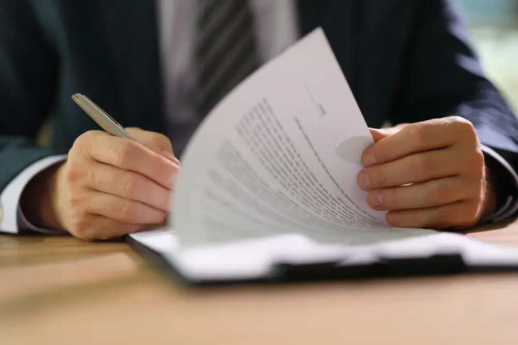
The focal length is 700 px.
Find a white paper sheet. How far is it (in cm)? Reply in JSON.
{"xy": [281, 159], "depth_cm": 49.4}
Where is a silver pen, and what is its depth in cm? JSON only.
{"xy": [100, 116], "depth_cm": 55.2}
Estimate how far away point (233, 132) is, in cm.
46.7
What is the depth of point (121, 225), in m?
0.562
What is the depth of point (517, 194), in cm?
62.3
